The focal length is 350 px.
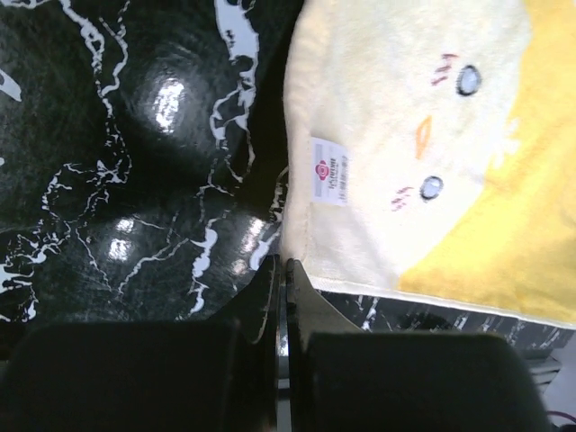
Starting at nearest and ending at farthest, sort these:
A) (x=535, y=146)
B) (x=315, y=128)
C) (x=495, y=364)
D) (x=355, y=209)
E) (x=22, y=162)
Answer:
(x=495, y=364) → (x=22, y=162) → (x=315, y=128) → (x=355, y=209) → (x=535, y=146)

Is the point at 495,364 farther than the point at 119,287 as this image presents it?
No

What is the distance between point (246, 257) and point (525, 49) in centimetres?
23.5

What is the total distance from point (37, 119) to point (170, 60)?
54mm

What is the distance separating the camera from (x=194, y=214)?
175 millimetres

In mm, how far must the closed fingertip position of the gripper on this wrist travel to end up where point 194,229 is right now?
56

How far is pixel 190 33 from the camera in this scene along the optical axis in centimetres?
14.0

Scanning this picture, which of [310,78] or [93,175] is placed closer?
[93,175]

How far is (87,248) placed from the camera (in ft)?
0.512

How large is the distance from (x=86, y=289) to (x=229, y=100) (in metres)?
0.111

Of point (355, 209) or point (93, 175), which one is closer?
point (93, 175)

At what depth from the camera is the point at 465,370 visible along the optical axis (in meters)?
0.031

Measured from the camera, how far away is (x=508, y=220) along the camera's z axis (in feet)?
1.076

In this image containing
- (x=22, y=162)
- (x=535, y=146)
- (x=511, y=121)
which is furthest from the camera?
(x=535, y=146)

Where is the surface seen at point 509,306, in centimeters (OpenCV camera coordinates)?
(23.9, 9.5, 37.7)

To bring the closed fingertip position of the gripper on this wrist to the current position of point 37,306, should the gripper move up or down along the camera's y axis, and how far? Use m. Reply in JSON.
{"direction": "down", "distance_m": 0.020}

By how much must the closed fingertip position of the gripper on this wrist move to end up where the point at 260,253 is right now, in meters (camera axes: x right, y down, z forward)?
(-0.015, 0.001, 0.056)

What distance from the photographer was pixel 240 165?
0.576 ft

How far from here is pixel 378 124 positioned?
204 millimetres

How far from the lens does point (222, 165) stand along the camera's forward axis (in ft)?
0.561

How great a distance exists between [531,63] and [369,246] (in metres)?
0.176

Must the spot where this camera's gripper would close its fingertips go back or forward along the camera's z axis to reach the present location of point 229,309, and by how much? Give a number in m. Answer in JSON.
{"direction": "back", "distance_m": 0.059}

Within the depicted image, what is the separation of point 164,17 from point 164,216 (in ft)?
0.276

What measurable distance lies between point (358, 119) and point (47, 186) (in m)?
0.153

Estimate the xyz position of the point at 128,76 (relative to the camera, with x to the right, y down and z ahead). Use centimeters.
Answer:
(-6.3, -5.6, 13.6)

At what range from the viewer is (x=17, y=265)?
14.5 cm

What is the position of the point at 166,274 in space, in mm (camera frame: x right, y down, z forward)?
(-64, 28, 181)
